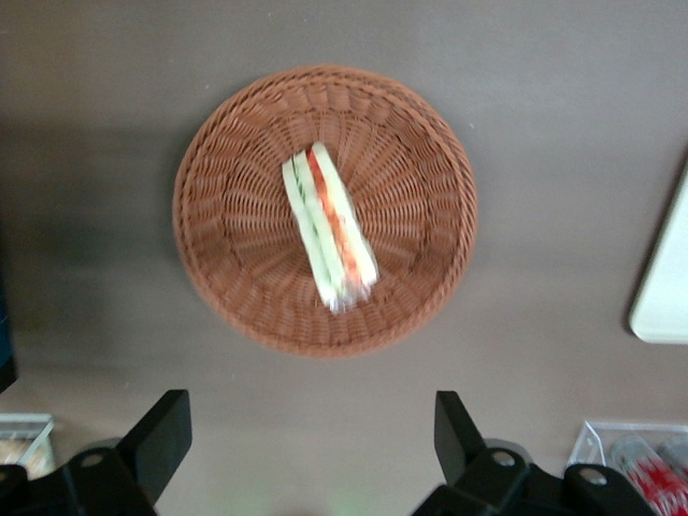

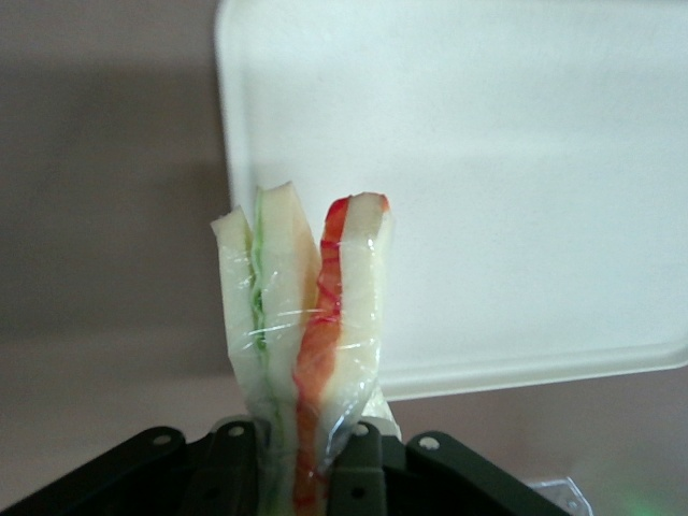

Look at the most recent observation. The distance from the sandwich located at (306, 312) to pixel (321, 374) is 1.9 cm.
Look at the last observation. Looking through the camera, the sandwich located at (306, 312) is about 12.1 cm away.
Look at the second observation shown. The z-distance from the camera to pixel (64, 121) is 19.9 cm.
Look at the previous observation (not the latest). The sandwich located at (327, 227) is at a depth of 36.5 cm.
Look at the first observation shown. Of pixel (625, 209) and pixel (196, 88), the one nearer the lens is pixel (196, 88).
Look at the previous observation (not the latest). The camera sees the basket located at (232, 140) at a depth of 39.4 cm.
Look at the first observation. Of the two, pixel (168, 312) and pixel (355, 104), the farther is pixel (168, 312).
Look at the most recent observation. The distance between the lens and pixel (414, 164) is 23.9 cm.
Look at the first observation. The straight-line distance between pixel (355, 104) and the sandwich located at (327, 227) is 12.3 cm.
